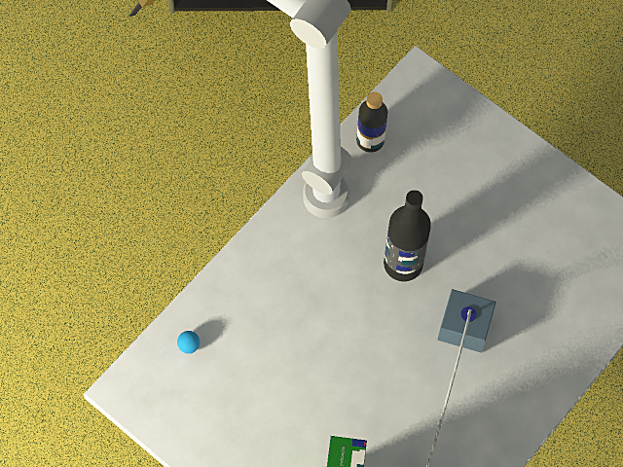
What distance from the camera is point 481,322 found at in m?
3.042

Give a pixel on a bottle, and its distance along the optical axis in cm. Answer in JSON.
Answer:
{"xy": [372, 123], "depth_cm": 314.1}

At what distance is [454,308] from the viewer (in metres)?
3.052

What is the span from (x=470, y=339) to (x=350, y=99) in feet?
3.788

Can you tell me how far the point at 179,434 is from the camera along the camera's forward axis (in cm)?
301.7

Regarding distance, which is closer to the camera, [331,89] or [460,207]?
[331,89]

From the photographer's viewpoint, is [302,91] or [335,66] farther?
[302,91]

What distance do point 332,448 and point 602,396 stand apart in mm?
1157

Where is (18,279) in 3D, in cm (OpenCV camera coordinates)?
(-68.4, 10.8, 384.6)

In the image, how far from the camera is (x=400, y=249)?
3.008 meters

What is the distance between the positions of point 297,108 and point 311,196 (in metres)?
0.894

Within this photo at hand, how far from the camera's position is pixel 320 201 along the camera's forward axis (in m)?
3.170

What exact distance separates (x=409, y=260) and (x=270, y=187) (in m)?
0.960

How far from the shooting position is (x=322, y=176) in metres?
3.045

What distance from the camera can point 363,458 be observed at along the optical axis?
2773 millimetres

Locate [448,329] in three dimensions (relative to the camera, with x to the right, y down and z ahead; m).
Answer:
(0.252, 0.177, 3.036)

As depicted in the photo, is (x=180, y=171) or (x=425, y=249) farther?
(x=180, y=171)

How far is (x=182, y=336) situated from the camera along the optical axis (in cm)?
305.2
